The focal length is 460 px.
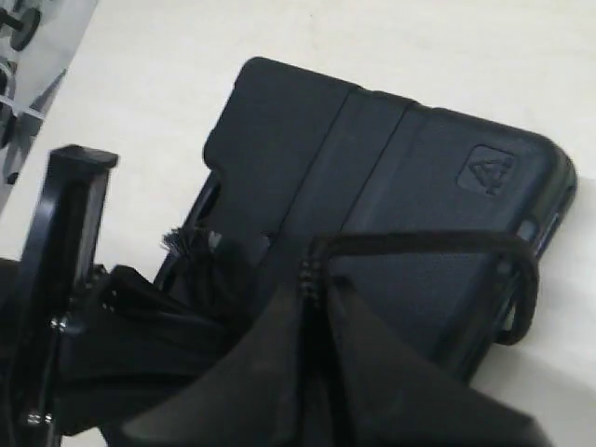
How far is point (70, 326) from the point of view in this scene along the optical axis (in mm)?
176

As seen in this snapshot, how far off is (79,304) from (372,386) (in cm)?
15.1

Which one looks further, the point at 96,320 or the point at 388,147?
the point at 388,147

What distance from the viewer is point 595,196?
22.3cm

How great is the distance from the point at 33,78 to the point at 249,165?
289.1cm

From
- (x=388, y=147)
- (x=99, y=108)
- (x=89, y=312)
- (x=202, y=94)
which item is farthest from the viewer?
(x=99, y=108)

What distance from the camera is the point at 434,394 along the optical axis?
2.49 inches

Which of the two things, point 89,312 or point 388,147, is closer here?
point 89,312

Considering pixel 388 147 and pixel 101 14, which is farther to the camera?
pixel 101 14

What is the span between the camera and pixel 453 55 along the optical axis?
0.291 m

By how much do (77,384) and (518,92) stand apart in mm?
260

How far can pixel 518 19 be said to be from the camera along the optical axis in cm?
27.3

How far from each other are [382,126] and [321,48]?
15.4cm

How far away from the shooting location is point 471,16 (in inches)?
11.48

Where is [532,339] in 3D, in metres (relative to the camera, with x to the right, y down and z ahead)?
(0.112, 0.064, 0.221)

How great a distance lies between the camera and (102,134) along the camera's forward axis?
1.691 ft

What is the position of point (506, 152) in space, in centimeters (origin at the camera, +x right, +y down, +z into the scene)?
(8.8, -2.2, 19.4)

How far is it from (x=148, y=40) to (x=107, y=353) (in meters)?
0.427

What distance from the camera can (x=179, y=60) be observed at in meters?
0.472

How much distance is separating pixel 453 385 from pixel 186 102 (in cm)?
41.6

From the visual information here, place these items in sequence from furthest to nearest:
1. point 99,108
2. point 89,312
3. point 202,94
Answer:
point 99,108 > point 202,94 > point 89,312

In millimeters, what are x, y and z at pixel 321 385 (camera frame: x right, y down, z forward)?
(6, 42, 109)

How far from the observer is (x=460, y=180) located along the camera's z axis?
7.88 inches
